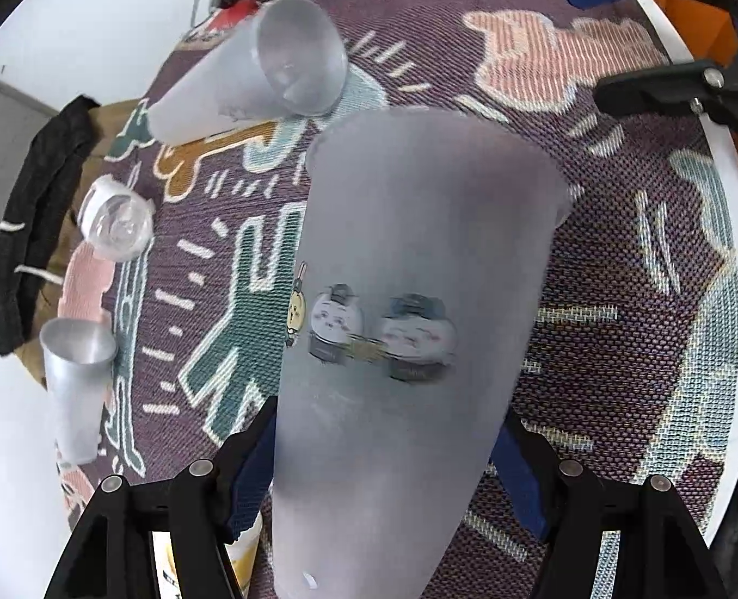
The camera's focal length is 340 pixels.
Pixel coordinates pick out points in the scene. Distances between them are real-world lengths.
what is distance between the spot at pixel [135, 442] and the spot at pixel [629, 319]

0.362 meters

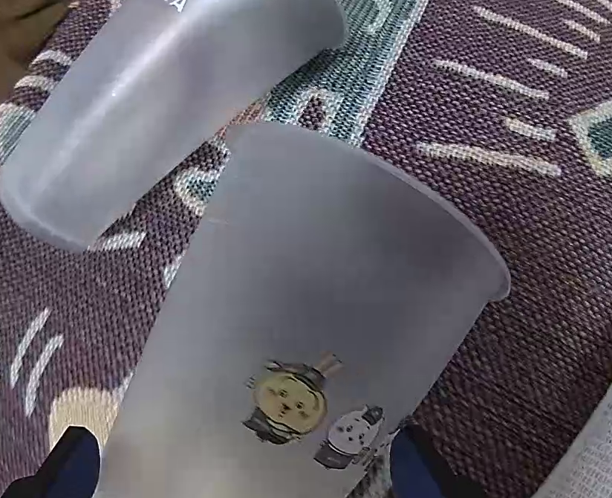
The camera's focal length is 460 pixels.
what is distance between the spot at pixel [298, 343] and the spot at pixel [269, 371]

0.009 meters

